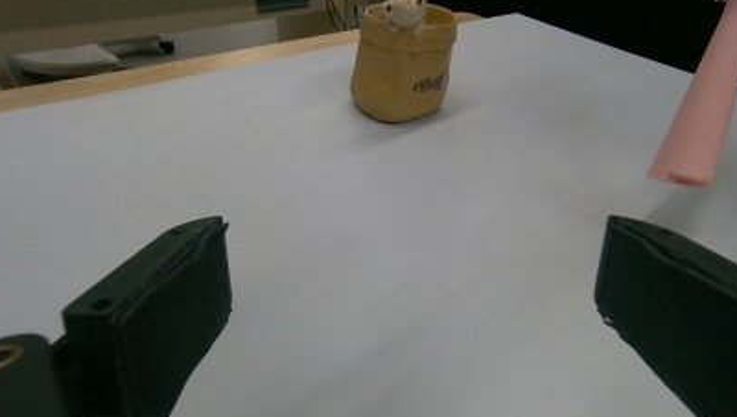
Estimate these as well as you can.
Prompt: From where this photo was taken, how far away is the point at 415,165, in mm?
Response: 296 mm

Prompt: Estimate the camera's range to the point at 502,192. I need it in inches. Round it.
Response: 11 in

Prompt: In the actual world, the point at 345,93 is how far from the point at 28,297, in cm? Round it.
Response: 28 cm

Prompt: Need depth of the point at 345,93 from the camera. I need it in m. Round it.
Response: 0.38 m

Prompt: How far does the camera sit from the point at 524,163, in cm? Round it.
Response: 31 cm

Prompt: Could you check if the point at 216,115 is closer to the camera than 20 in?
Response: yep

